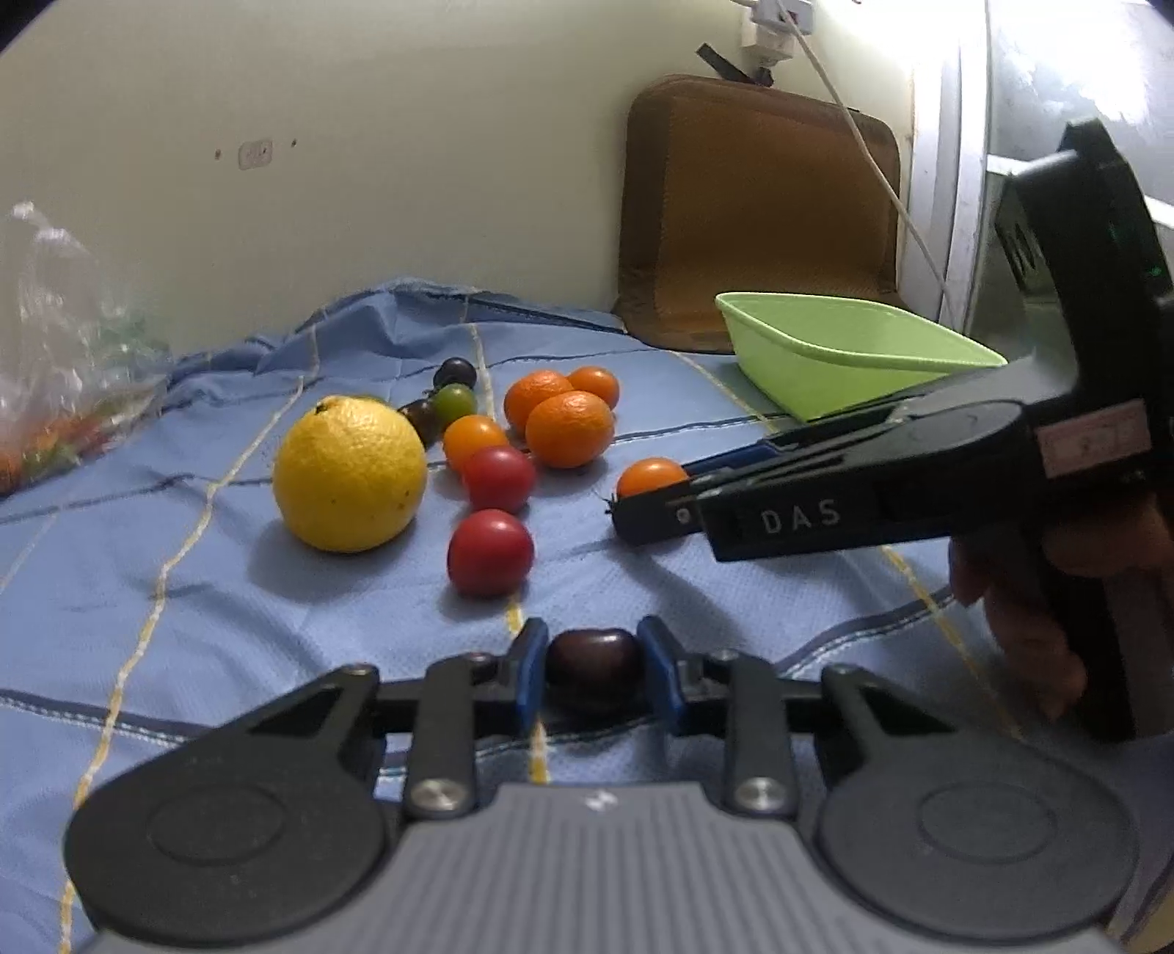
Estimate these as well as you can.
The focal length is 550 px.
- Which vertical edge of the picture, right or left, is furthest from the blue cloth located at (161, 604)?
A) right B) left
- A)
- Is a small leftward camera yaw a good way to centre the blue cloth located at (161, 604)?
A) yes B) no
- A)
